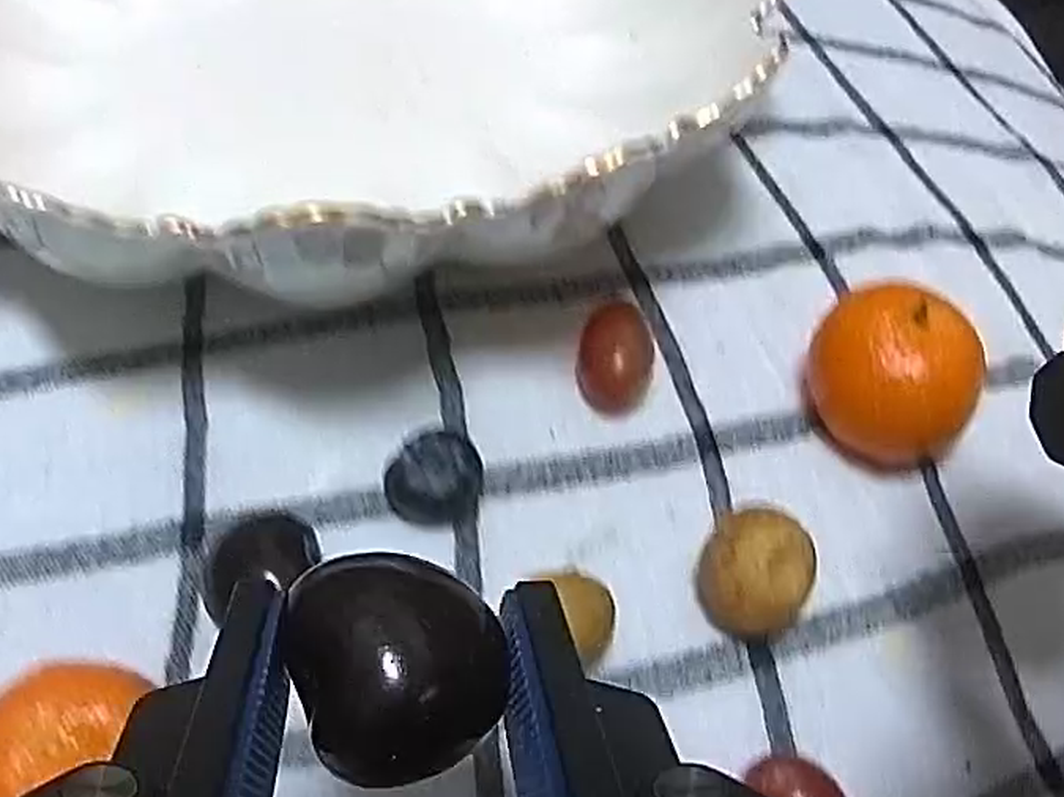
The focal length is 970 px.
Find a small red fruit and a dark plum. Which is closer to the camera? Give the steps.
Small red fruit: pixel (613, 356), depth ≈ 22.6 cm
Dark plum: pixel (398, 668), depth ≈ 10.5 cm
Compare the depths: 10.5 < 22.6
Closer to the camera: dark plum
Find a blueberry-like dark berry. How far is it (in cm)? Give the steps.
Position in the image: (432, 471)
Edge pixels: (382, 476), (484, 476)
Apparent span = 484 - 382 = 102 px
True span ≈ 2.2 cm
Depth = focal length × true span / apparent span = 970 × 2.2 / 102 = 20.9 cm
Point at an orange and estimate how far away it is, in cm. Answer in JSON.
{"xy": [44, 730], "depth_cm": 15.2}
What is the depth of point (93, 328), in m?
0.248
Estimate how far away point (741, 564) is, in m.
0.185
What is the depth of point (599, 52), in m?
0.302
